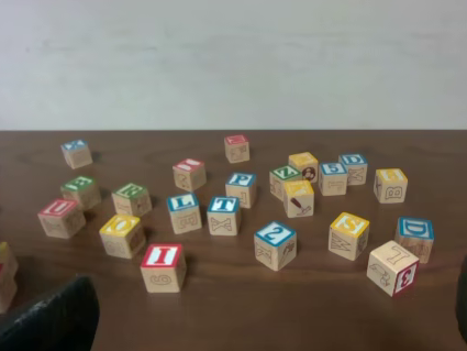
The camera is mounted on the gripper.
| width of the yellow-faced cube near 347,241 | 3.8 centimeters |
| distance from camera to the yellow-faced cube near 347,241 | 34.0 centimeters |
